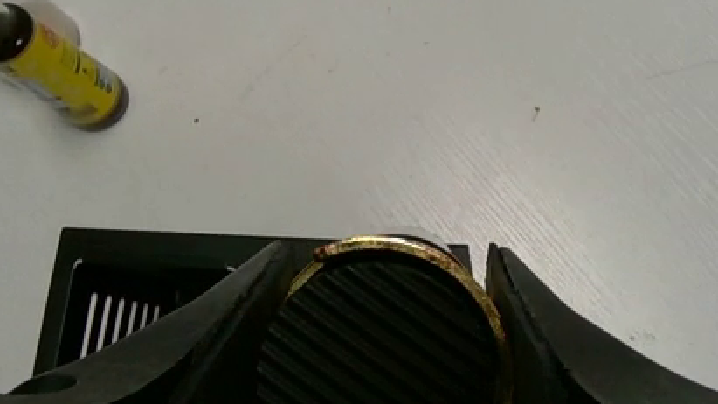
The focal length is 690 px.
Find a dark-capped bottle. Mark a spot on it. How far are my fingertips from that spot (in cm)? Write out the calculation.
Where the fingertips would meet: pixel (390, 261), depth ≈ 14.9 cm
Dark-capped bottle: pixel (67, 79), depth ≈ 41.3 cm
Forward = object depth - fingertip depth = 41.3 - 14.9 = 26.4 cm
Right of the fingertips ≈ -20.8 cm
Down from the fingertips ≈ -8.1 cm
Distance = √(forward² + right² + down²) = √(26.4² + (-20.8)² + (-8.1)²) = 34.6 cm
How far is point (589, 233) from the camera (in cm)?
42.1
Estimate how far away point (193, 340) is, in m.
0.091
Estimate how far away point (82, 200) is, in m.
0.459
